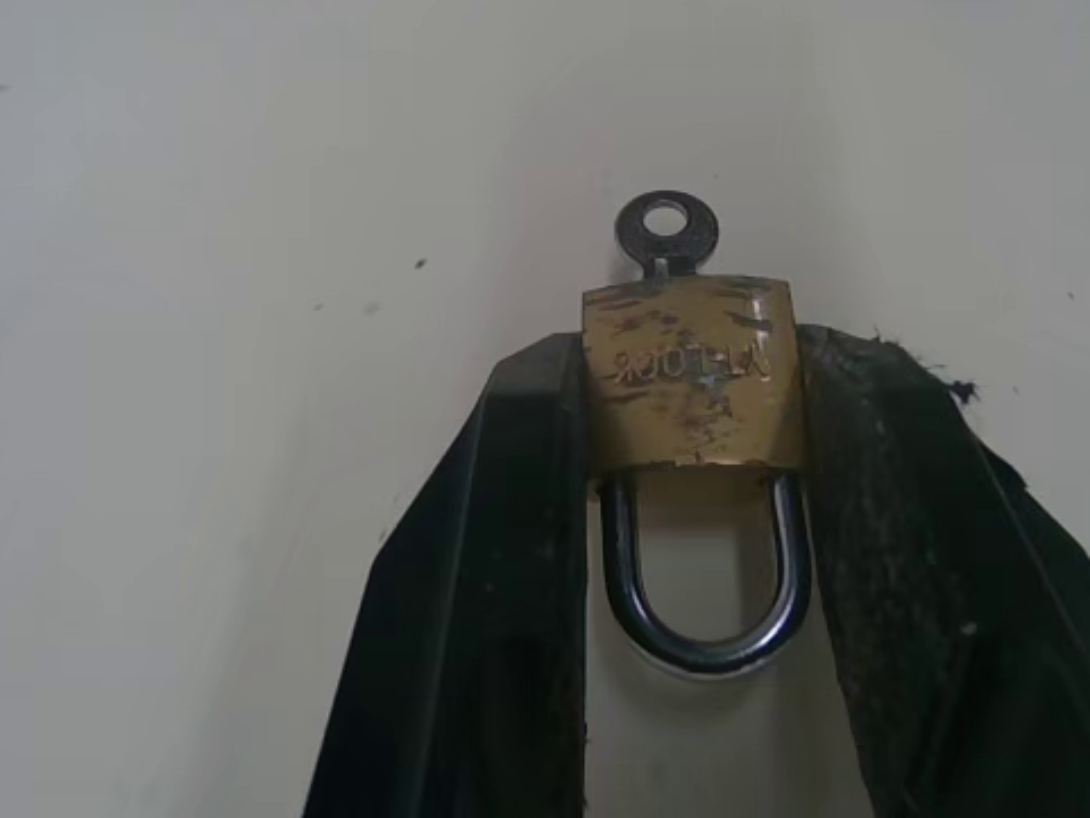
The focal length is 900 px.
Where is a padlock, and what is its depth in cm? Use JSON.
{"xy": [692, 354], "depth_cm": 9.2}
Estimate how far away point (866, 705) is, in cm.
7.3
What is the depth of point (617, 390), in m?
0.092
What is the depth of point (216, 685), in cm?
10.2
